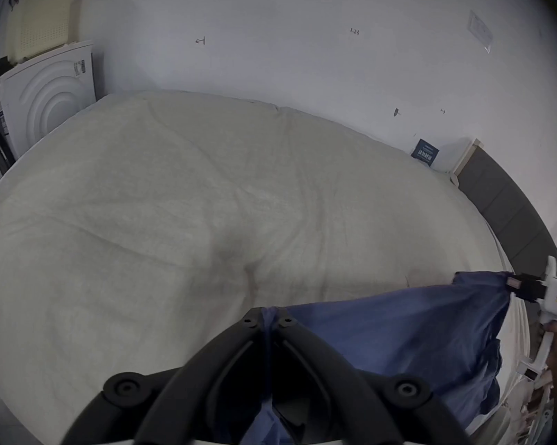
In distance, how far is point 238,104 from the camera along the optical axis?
0.673 metres

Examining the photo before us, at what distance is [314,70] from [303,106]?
183 mm

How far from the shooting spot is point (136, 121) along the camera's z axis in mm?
426

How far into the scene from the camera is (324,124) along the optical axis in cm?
74.5

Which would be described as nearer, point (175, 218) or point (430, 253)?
point (175, 218)

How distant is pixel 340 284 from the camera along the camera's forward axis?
27.0cm

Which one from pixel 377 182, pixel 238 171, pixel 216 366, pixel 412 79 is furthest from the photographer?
pixel 412 79

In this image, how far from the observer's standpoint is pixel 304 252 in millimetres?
288

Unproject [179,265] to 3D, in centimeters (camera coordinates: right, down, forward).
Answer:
(-12.4, 5.4, 22.4)

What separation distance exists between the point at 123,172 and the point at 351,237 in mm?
444

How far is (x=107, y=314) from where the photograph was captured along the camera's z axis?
15.4cm

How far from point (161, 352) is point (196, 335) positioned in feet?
0.149

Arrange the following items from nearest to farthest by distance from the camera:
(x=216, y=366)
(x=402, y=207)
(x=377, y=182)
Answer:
(x=216, y=366) < (x=402, y=207) < (x=377, y=182)

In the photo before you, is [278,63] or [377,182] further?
[278,63]

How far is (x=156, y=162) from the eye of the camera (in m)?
0.330

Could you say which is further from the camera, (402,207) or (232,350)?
(402,207)

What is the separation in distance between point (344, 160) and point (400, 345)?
0.481 metres

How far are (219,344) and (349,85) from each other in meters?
1.009

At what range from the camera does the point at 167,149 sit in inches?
14.40

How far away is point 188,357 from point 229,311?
0.072 meters

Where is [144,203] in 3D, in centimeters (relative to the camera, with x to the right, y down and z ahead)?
(-21.0, -3.0, 26.3)

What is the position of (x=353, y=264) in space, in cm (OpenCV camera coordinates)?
(12.1, 6.7, 30.0)

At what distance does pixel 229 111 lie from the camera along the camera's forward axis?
0.595 metres
